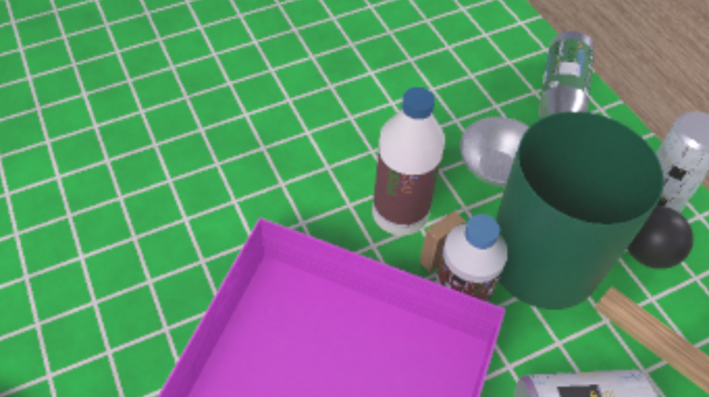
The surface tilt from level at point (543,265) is 88°.
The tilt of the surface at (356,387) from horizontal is 0°.
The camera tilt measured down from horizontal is 56°.
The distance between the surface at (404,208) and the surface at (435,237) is 5.3 centimeters.
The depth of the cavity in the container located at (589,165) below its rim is 16.8 centimeters.
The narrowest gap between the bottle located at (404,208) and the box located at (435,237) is 3.0 centimeters.
